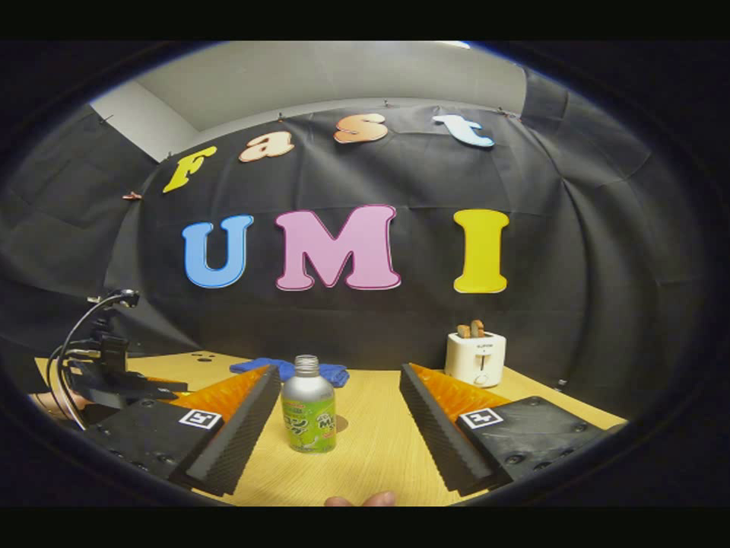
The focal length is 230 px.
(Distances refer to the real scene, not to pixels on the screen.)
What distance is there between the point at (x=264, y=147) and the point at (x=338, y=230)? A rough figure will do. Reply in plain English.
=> Looks like 58 cm.
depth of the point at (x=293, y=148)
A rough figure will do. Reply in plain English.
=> About 72 cm.
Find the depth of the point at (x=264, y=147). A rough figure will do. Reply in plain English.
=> It's about 75 cm away.
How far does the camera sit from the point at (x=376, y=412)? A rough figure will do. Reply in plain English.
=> Maybe 44 cm.
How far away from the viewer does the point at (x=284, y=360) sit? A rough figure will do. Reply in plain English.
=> Somewhere near 69 cm.
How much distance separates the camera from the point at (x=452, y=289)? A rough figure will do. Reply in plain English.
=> Maybe 65 cm.
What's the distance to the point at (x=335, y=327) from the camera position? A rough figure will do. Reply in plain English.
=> Its depth is about 67 cm.
